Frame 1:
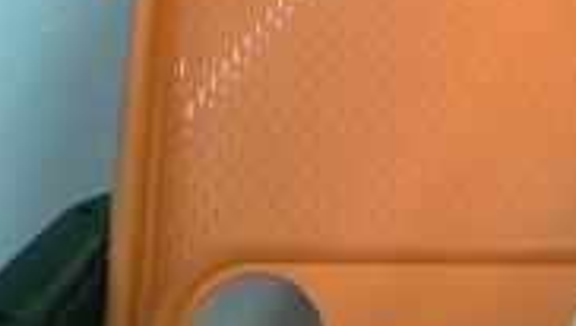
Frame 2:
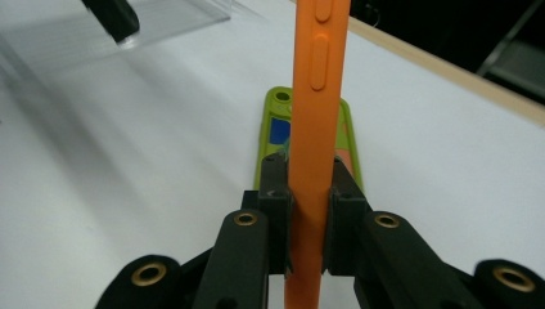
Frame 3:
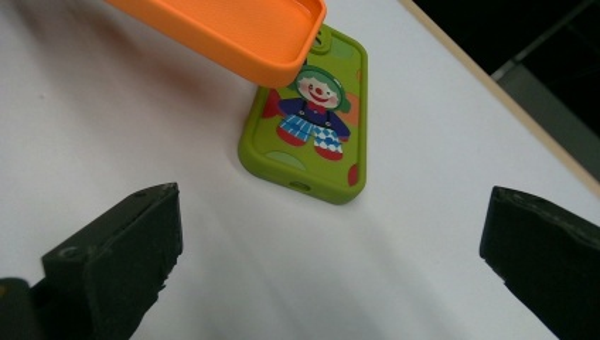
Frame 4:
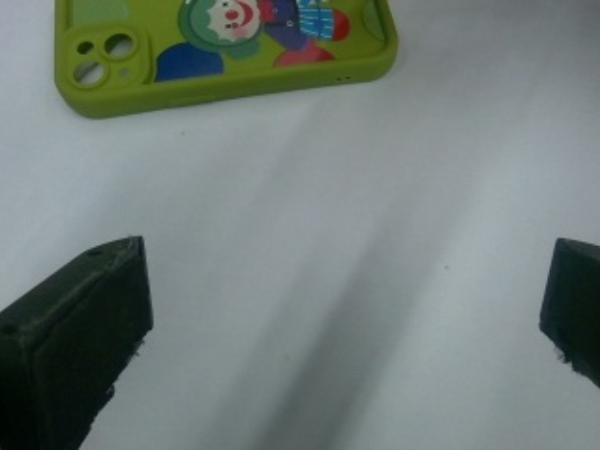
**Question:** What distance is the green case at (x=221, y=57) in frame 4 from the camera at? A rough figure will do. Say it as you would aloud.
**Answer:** eighteen centimetres

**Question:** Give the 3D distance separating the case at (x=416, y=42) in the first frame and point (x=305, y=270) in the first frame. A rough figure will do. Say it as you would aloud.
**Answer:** three centimetres

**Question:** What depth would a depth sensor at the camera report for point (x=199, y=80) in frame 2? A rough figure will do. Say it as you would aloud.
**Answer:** twenty-six centimetres

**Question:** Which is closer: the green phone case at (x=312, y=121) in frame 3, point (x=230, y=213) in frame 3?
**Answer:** point (x=230, y=213) in frame 3

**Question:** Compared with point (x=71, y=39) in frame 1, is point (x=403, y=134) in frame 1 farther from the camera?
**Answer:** nope

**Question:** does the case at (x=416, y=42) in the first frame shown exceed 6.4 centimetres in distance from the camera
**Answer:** yep

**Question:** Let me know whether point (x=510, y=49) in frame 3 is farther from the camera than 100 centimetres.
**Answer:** yep

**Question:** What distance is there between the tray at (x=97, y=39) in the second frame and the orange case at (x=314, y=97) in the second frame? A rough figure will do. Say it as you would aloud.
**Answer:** thirty-one centimetres

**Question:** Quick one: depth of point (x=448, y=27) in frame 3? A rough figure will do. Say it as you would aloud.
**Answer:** one hundred thirty-five centimetres

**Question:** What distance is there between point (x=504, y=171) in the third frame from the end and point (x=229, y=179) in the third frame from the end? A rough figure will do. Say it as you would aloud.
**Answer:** twenty-three centimetres

